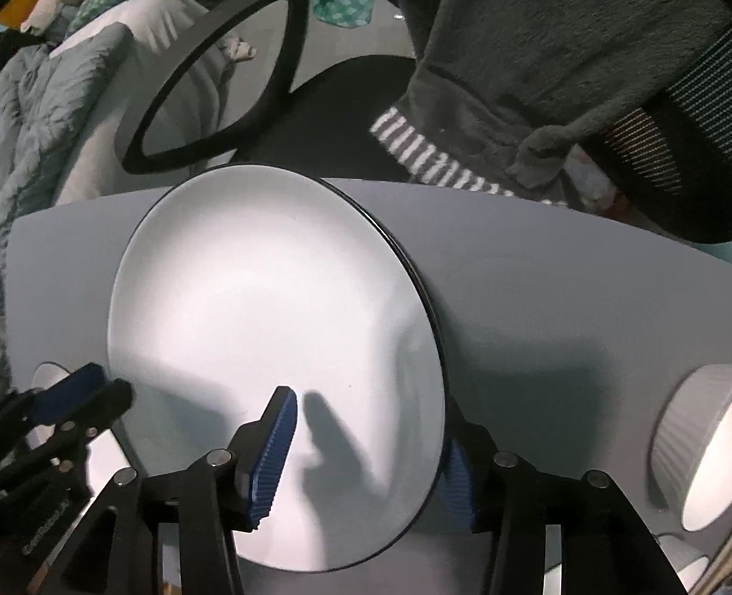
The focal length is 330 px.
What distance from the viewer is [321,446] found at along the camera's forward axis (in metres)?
0.132

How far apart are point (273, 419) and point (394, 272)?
2.34 inches

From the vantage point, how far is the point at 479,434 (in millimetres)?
86

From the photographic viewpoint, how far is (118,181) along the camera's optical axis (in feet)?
1.816

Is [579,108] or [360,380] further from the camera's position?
[579,108]

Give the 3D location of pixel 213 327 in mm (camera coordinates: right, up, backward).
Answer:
(-72, -13, -142)

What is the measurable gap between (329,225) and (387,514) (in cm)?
11.1

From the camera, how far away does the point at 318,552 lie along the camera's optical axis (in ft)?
0.361

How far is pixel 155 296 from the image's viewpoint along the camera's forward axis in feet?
0.453

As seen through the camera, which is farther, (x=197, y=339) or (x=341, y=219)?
(x=197, y=339)

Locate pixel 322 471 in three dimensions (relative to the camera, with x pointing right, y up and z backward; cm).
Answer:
(-2.0, -7.7, -13.0)

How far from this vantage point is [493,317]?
0.146 m

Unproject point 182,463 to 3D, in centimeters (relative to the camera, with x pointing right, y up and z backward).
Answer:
(-9.5, -8.4, -13.3)

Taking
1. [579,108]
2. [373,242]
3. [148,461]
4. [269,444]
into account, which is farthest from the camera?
[579,108]

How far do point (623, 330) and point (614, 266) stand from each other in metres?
0.035

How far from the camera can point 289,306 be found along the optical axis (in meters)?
0.133

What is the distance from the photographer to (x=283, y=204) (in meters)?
0.116

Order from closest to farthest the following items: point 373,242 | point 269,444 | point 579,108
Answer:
1. point 269,444
2. point 373,242
3. point 579,108

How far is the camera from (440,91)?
0.314 m

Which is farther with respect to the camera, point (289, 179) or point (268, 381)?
point (268, 381)

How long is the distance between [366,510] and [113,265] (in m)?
0.214

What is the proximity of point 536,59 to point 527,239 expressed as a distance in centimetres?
20.6

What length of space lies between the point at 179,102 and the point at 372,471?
960mm
